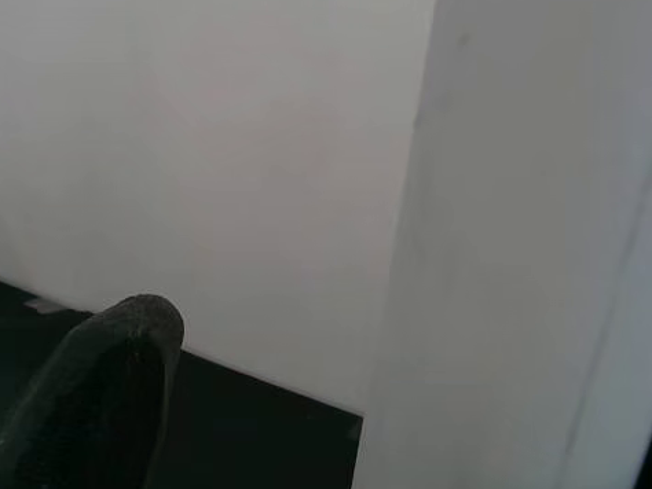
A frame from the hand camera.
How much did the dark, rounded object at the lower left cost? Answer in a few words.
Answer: Can't tell from the photo.
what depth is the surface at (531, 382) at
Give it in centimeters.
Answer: 6.5 centimeters.
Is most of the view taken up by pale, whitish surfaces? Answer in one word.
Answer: Yes
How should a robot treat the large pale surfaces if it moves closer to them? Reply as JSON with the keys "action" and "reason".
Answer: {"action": "approach slowly and avoid bumping or scraping them", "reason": "contact could mark the surface or jar the gripper"}
